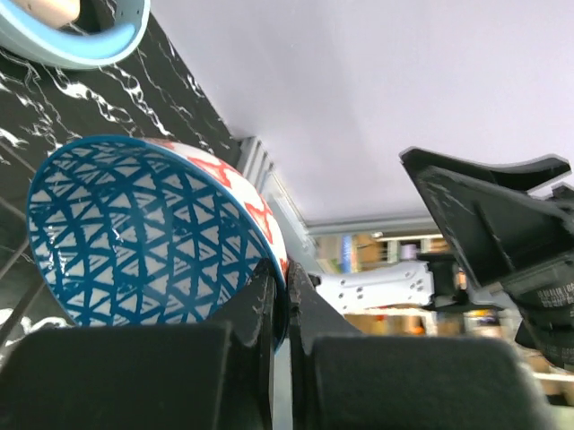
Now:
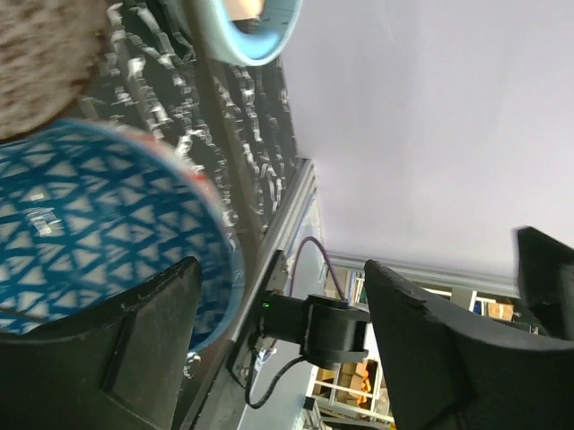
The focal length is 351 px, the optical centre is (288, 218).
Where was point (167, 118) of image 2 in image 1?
[17, 141]
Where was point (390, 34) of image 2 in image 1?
out of view
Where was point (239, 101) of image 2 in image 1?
[126, 102]
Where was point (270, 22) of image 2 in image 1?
[123, 16]
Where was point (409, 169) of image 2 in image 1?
[350, 120]
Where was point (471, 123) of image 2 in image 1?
[390, 55]
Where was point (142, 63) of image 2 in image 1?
out of view
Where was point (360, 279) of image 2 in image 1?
[356, 240]
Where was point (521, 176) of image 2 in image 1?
[464, 97]
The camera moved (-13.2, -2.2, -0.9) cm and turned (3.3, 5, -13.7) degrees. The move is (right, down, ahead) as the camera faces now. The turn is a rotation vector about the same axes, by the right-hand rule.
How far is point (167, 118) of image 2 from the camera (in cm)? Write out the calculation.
Same point in image 1: (17, 141)
Lens distortion: small
Corrected for the turn = (17, 141) rotated by (-3.3, -5, 13.7) degrees = (-4, 88)
Shift in x = -4 − 167 = -171 px
Pixels from centre = -4 − 288 = -292 px
Depth = (focal length × move right − pixels from centre × move ahead) ÷ shift = (351 × (-13.2) − (-292) × (-0.9)) ÷ (-171) = (-4633.2 − 262.8) ÷ (-171) = -4896 ÷ (-171) = 28.6 cm
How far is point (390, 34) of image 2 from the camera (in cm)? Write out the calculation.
Same point in image 1: out of view, so can't triangulate
Estimated depth ≈ 48.0 cm
